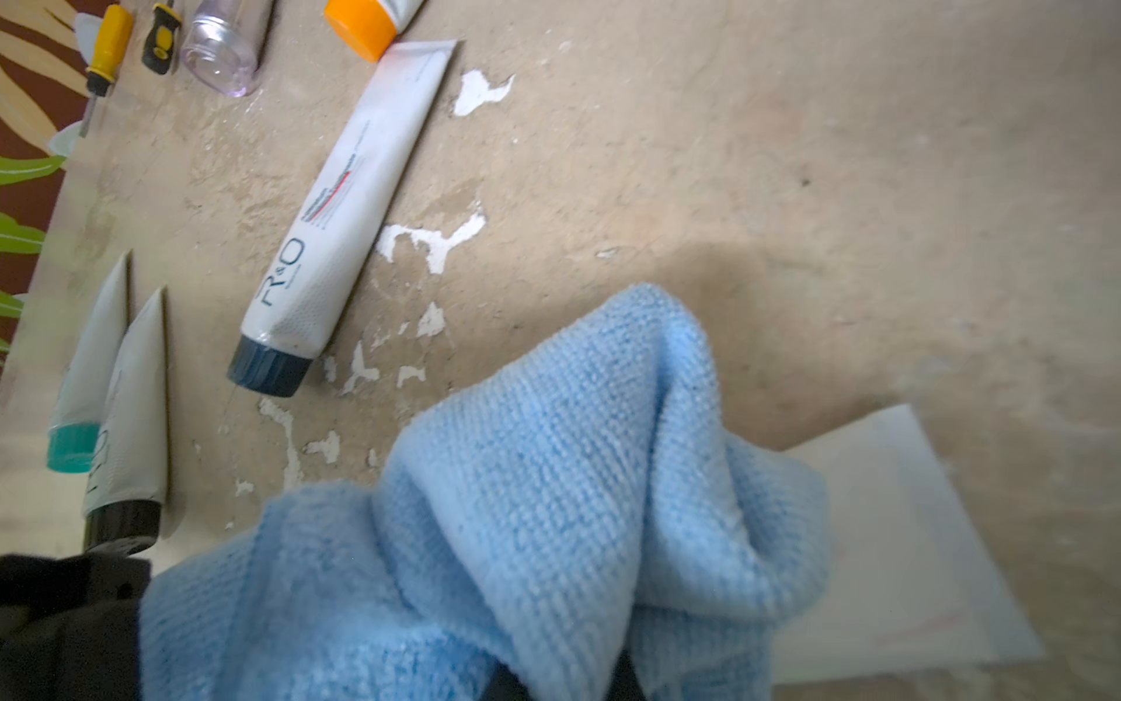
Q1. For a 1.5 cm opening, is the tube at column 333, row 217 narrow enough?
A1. No.

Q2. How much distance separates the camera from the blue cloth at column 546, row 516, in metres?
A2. About 0.068 m.

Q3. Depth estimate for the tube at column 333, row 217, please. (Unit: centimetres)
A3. About 17.2 cm.

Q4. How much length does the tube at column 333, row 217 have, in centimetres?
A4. About 16.9 cm.

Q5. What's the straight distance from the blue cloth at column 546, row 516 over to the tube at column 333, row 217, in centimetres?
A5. About 16.4 cm.

